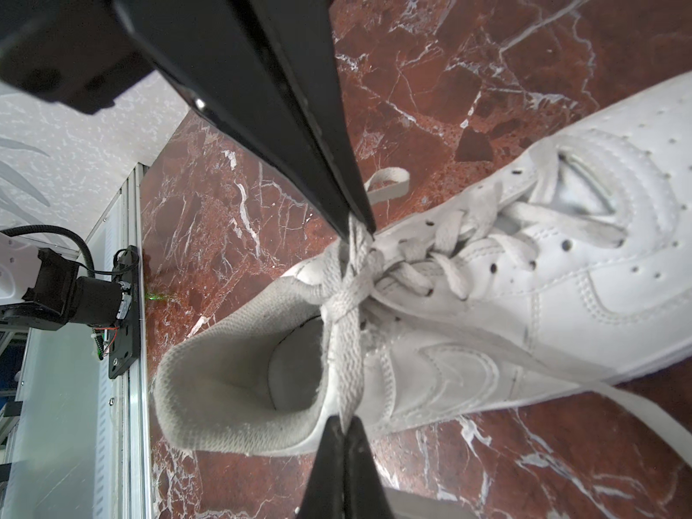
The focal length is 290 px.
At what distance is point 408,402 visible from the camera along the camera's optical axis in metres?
0.117

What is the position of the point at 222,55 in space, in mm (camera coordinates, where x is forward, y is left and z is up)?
(65, 28, 43)

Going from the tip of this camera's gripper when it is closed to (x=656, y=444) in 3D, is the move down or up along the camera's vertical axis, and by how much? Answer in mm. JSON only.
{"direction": "down", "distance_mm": 23}

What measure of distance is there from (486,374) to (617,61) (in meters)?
0.190

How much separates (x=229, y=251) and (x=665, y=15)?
0.380 metres

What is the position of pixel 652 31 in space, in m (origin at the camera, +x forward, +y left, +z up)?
(0.168, -0.171, 0.119)

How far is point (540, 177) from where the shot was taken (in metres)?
0.111

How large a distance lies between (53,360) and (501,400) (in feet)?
2.744

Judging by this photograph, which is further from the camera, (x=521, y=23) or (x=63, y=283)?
(x=63, y=283)

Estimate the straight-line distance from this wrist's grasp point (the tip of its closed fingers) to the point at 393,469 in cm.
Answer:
11.7

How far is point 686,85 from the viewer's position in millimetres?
111

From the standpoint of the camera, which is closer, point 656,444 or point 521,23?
point 656,444

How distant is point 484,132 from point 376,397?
0.185 m

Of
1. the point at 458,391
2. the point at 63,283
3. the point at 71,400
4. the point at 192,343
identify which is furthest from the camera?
the point at 71,400

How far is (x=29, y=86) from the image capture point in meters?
0.066

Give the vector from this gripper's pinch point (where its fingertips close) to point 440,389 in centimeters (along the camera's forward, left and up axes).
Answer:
(2.4, -4.1, 0.2)

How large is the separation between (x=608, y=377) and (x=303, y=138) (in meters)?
0.145

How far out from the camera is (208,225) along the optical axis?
1.273 feet

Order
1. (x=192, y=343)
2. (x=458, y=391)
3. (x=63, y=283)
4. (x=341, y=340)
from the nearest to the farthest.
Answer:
(x=341, y=340) < (x=458, y=391) < (x=192, y=343) < (x=63, y=283)

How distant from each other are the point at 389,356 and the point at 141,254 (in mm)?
525

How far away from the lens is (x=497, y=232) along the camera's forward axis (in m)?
0.111

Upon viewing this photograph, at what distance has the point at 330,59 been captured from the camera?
0.248ft

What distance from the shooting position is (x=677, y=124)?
10.5 cm

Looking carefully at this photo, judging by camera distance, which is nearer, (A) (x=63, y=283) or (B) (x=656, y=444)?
(B) (x=656, y=444)

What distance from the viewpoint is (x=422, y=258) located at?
0.110 metres

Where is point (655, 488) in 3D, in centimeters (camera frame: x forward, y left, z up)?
(12.5, -13.0, -9.0)

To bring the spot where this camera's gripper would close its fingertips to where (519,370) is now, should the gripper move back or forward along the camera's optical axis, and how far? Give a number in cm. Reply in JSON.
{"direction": "forward", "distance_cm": 2.2}
